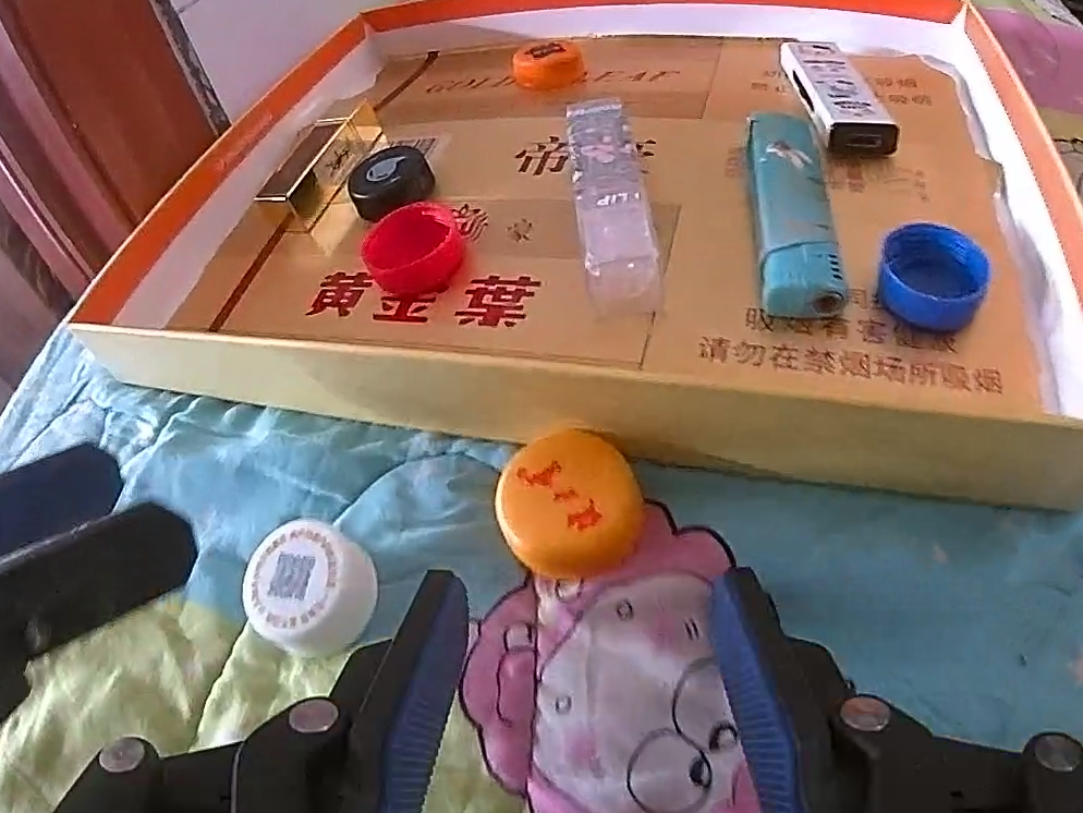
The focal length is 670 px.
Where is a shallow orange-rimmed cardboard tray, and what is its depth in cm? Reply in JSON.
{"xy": [1082, 261], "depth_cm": 13.2}
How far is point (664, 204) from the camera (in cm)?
19.8
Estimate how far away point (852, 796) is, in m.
0.07
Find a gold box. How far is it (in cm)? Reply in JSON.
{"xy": [318, 162], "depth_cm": 22.1}
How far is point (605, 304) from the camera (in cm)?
17.1
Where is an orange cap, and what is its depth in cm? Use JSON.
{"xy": [566, 499], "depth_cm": 13.3}
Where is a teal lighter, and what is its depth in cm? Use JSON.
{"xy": [792, 213], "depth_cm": 17.0}
